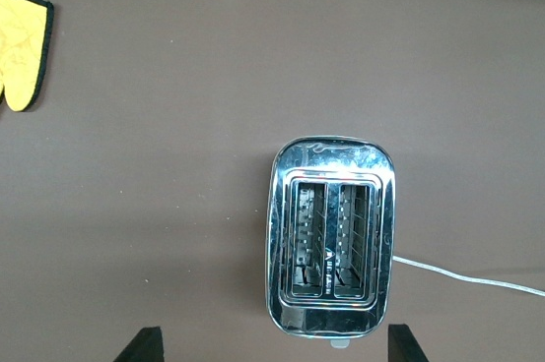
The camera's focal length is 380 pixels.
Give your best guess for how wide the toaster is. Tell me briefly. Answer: Best guess: 6.1 inches.
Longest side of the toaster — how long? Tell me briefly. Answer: around 9.7 inches
